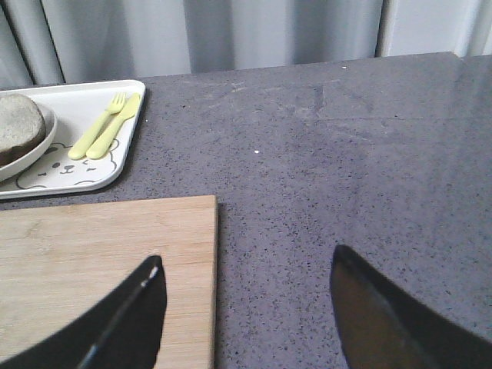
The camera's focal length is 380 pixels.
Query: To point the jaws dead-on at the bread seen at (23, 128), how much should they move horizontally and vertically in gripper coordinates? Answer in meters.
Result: left: 0.265 meters, then down: 0.035 meters
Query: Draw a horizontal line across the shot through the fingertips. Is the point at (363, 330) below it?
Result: yes
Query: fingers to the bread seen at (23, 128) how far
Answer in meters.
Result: 0.434 meters
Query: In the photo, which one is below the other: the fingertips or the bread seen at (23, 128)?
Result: the fingertips
